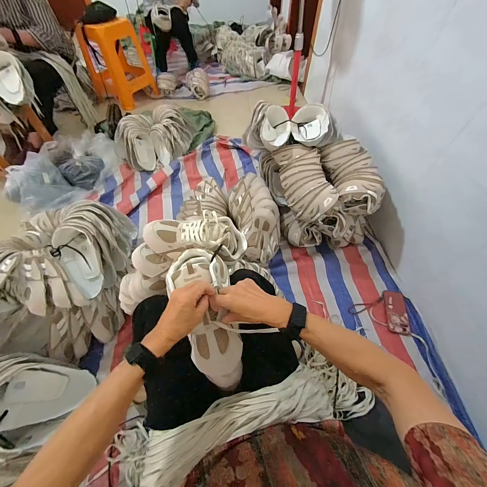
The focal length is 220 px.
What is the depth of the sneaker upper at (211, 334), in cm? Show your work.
Opposite edges: (191, 248), (224, 389)
Physical size ≈ 29.3 cm
Apparent size = √((224 − 191)² + (389 − 248)²) = 145 px
Distance from the camera = focal length × physical size / apparent size = 220 × 29.3 / 145 = 44.5 cm
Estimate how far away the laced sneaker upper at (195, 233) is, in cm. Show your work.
Opposite edges: (143, 230), (247, 242)
Physical size ≈ 26.6 cm
Apparent size = √((247 − 143)² + (242 − 230)²) = 105 px
Distance from the camera = focal length × physical size / apparent size = 220 × 26.6 / 105 = 55.7 cm
